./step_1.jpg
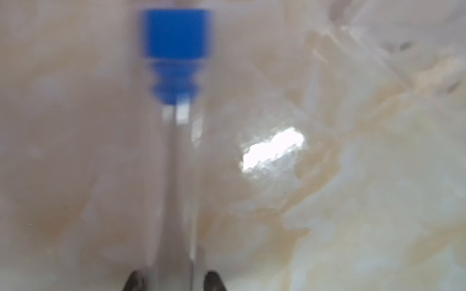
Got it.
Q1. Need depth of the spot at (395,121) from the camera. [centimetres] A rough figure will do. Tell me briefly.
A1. 10 centimetres.

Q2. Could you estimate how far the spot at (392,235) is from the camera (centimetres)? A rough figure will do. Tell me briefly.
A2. Somewhere near 11 centimetres.

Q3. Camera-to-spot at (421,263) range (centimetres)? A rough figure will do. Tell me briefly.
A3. Its depth is about 12 centimetres.

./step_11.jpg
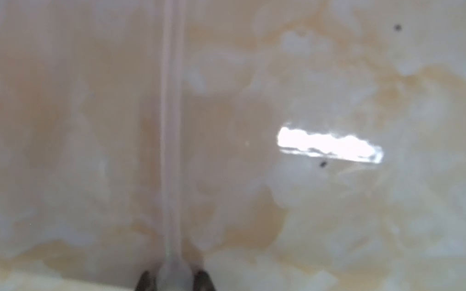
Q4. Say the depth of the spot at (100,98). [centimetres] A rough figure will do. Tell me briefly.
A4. 7 centimetres.

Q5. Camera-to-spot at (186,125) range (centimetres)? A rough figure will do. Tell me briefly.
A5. Its depth is about 8 centimetres.

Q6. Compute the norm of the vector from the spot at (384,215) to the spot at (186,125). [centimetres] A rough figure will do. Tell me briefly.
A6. Best guess: 6 centimetres.

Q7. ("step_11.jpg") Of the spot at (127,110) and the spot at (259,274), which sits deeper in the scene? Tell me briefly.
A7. The spot at (259,274) is the more distant one.

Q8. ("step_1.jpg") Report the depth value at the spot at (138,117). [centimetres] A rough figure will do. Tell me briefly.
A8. About 8 centimetres.

